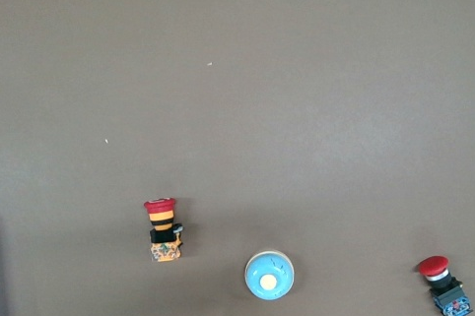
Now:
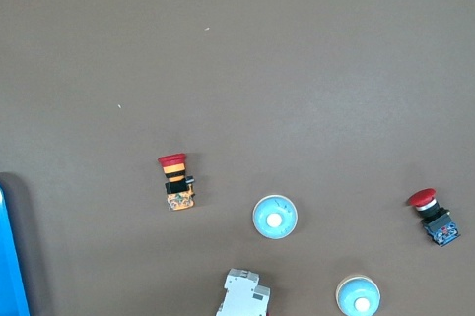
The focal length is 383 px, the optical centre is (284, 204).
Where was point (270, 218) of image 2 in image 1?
[264, 279]
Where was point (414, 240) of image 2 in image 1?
[420, 310]
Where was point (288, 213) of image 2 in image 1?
[284, 274]
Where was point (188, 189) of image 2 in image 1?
[175, 239]
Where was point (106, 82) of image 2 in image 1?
[94, 113]
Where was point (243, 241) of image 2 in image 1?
[233, 299]
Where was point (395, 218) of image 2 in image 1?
[402, 284]
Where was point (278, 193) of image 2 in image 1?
[275, 249]
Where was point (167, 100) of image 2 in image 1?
[159, 139]
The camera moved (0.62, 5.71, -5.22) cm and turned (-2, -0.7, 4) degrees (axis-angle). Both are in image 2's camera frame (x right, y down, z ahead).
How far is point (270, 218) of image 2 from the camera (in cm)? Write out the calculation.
In image 1: (264, 279)
Lens distortion: small
Without the rotation = (264, 279) rotated by (2, 0.7, -4) degrees = (274, 266)
Shift in y = 266 − 218 = 48 px
Pixels from centre = 266 − 204 = 62 px
Depth = (focal length × move down − pixels from centre × move ahead) ÷ shift = (383 × 5.71 − 62 × (-5.22)) ÷ 48 = (2186.93 − (-323.64)) ÷ 48 = 2510.57 ÷ 48 = 52.3 cm
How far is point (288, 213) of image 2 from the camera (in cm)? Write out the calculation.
In image 1: (284, 274)
Lens distortion: small
Without the rotation = (284, 274) rotated by (2, 0.7, -4) degrees = (293, 260)
Shift in y = 260 − 213 = 47 px
Pixels from centre = 260 − 204 = 56 px
Depth = (focal length × move down − pixels from centre × move ahead) ÷ shift = (383 × 5.71 − 56 × (-5.22)) ÷ 47 = (2186.93 − (-292.32)) ÷ 47 = 2479.25 ÷ 47 = 52.8 cm
